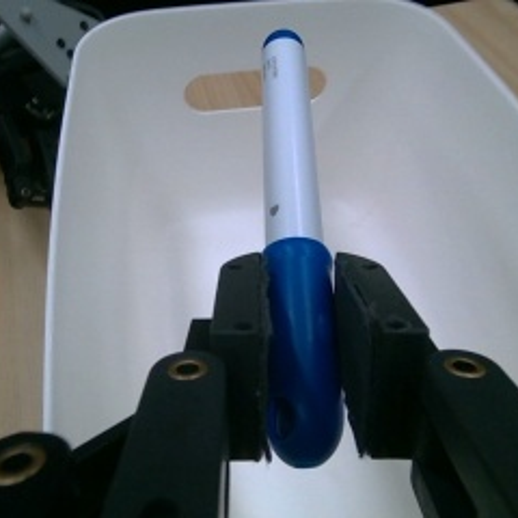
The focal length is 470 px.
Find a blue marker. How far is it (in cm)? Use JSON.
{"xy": [303, 383], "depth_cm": 8.9}
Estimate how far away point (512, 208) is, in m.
0.200
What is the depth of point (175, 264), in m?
0.308
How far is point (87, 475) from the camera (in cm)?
6.3
